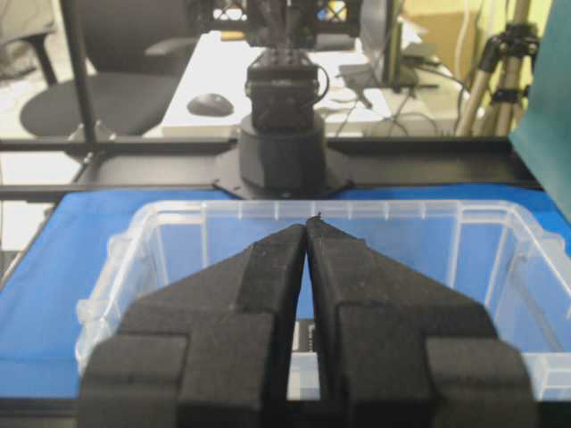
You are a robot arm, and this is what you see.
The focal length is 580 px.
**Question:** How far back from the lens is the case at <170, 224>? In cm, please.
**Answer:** Estimated at 48.2 cm.

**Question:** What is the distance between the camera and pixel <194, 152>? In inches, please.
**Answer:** Looks like 33.4 in.

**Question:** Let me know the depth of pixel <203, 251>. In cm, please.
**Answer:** About 49.2 cm from the camera.

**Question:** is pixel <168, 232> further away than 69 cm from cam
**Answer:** No.

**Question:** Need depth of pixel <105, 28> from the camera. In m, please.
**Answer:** Somewhere near 1.832 m.

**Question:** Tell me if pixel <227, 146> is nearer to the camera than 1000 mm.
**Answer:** Yes.

